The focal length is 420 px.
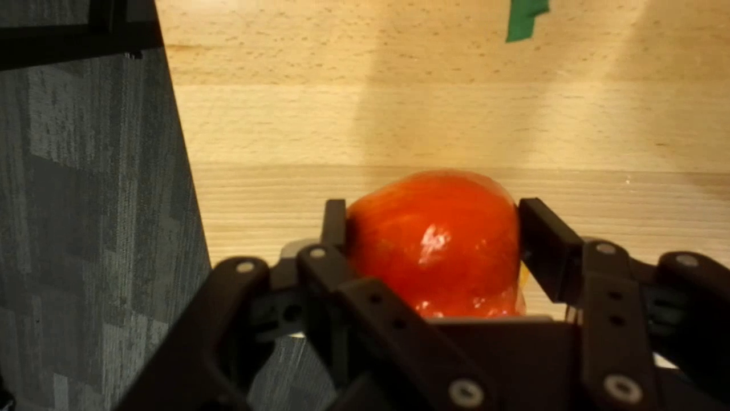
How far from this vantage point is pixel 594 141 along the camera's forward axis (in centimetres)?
20.2

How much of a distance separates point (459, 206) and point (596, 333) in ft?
0.232

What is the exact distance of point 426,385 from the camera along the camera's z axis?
0.222 feet

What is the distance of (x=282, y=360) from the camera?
4.900 feet

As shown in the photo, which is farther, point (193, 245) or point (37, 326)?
point (37, 326)

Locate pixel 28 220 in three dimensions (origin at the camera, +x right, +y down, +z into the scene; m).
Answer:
(-1.127, 0.043, 1.398)

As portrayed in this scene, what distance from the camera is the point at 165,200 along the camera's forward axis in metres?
1.279

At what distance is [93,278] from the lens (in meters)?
1.467

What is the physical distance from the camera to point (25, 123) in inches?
48.60

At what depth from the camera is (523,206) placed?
6.29 inches

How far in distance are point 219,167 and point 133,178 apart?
119.9 centimetres

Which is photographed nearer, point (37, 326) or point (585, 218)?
point (585, 218)

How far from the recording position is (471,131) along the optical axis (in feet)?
0.685

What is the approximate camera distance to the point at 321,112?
8.53 inches

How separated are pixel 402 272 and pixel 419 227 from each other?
0.016 metres

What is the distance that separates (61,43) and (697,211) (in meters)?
0.731

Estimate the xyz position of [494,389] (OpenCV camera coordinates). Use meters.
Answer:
(0.021, 0.030, 0.070)

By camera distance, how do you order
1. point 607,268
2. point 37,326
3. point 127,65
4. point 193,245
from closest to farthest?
point 607,268
point 127,65
point 193,245
point 37,326

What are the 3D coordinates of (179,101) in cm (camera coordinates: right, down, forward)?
(-10.1, -5.7, 22.6)

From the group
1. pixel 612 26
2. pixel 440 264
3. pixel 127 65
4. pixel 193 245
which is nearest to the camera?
pixel 440 264

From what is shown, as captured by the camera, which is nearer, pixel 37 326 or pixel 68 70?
pixel 68 70

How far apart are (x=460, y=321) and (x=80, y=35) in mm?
733

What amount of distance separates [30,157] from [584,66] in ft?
5.173
